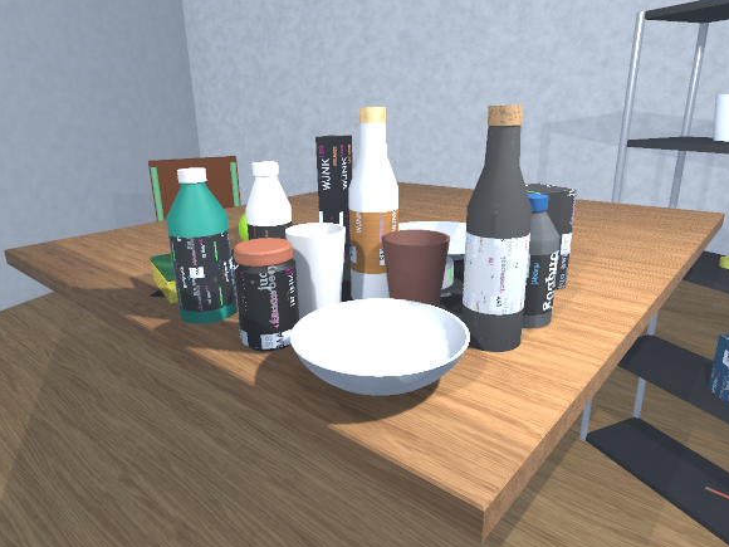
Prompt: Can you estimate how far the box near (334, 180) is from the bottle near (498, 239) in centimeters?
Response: About 36.3 centimetres

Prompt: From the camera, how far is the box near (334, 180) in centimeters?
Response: About 75.8 centimetres

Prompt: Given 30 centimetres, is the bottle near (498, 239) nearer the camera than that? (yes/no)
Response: No

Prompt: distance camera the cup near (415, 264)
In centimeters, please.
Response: About 52.7 centimetres

